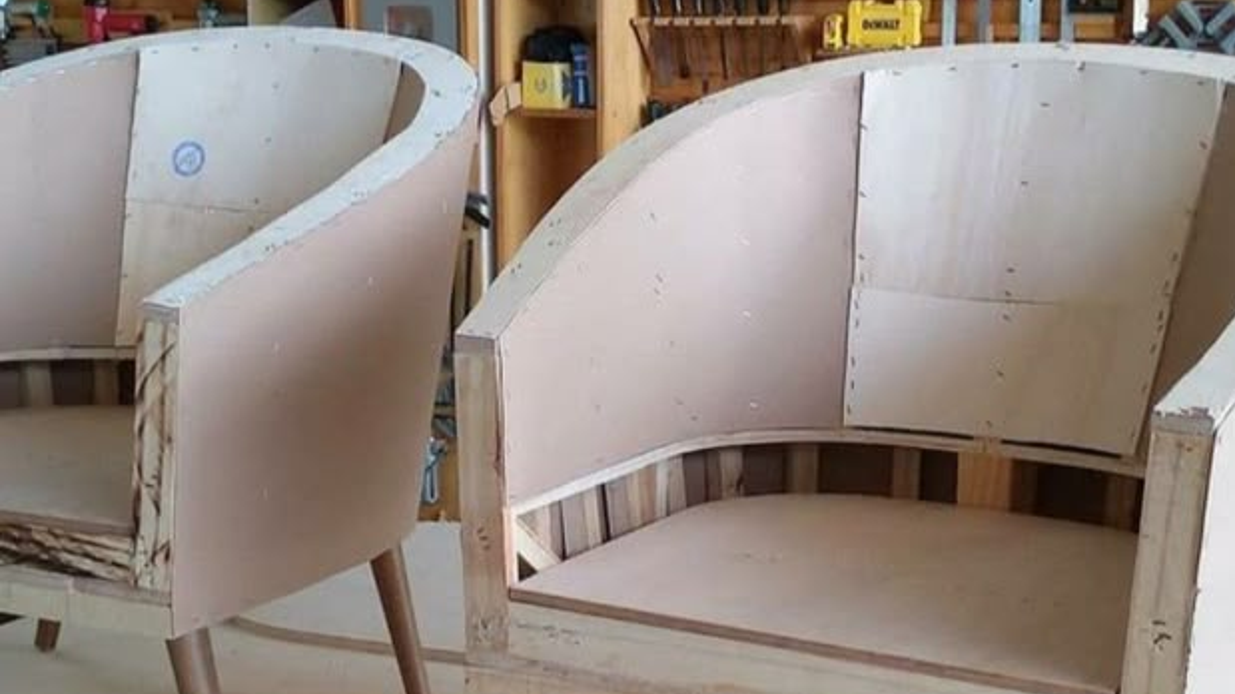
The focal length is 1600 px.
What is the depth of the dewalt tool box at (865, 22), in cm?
326.0
